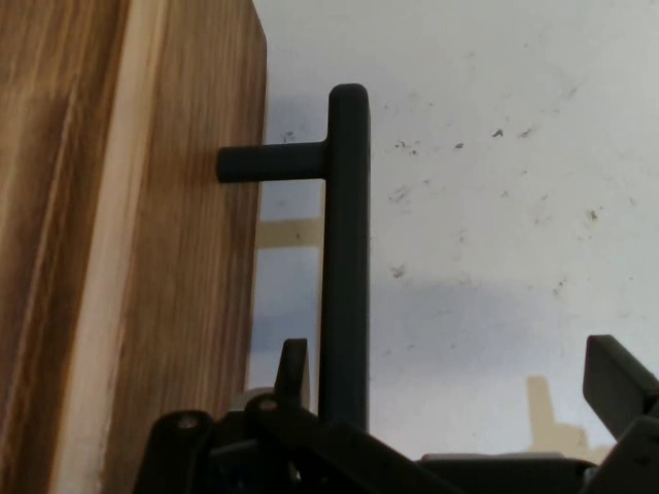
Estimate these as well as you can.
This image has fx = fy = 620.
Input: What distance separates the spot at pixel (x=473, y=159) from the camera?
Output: 11.2 inches or so.
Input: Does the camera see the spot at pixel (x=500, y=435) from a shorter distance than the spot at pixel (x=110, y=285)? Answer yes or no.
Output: no
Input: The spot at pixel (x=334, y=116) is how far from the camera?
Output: That's 9.2 inches.
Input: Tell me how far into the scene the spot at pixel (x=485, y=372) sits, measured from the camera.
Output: Depth: 9.8 inches.
